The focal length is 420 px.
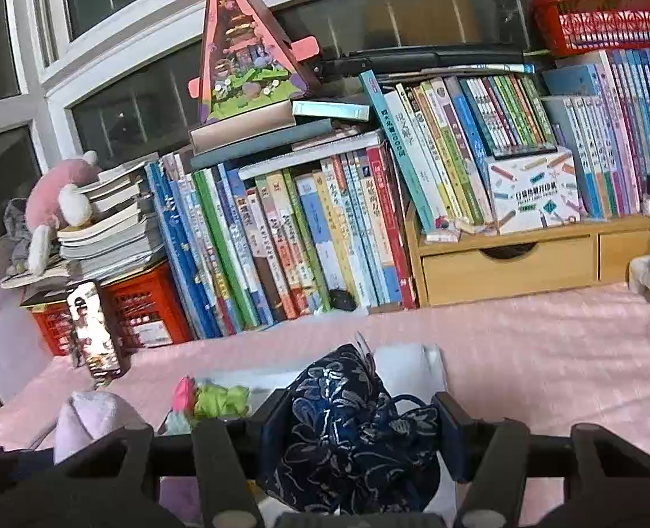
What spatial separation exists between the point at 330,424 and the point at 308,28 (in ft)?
2.373

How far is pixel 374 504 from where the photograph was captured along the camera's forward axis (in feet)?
0.348

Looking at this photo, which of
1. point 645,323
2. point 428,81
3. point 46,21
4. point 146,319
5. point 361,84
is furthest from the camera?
point 46,21

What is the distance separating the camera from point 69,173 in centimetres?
63.3

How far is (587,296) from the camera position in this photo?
18.45 inches

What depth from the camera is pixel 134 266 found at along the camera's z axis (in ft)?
1.941

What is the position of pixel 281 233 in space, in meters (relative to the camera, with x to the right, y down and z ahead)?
(-0.063, -0.044, 0.613)

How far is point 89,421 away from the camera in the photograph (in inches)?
6.40

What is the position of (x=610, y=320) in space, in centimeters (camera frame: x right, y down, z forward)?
(32.9, 6.0, 41.1)

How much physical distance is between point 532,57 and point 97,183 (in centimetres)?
69.6

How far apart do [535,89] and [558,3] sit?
0.435ft

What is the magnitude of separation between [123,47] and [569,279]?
88.6 cm

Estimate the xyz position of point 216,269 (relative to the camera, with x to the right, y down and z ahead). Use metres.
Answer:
(-0.163, 0.007, 0.628)

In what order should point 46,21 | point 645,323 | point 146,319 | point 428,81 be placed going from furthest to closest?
point 46,21 → point 146,319 → point 428,81 → point 645,323

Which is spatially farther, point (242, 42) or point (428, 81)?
point (242, 42)

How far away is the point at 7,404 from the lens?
0.602m

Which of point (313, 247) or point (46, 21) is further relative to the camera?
point (46, 21)

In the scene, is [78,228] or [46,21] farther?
[46,21]

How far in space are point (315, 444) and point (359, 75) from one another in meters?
0.503

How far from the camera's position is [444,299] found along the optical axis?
54.7 centimetres

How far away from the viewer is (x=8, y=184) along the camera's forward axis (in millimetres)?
717

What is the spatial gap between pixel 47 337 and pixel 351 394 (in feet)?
2.743

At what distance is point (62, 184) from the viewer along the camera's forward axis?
24.45 inches
